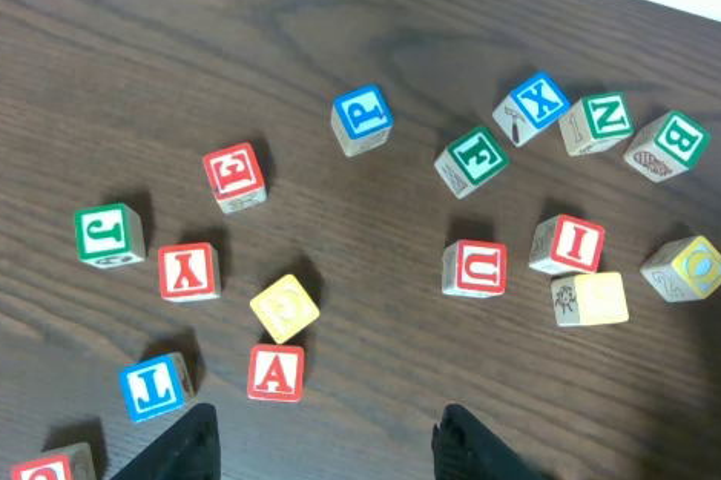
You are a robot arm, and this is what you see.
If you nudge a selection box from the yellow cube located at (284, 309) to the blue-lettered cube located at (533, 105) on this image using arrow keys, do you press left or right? right
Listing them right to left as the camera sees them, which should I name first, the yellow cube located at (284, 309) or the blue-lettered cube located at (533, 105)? the blue-lettered cube
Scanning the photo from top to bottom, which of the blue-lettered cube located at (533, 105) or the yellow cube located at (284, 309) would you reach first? the blue-lettered cube
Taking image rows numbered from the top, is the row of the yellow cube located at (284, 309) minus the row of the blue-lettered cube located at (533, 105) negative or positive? positive
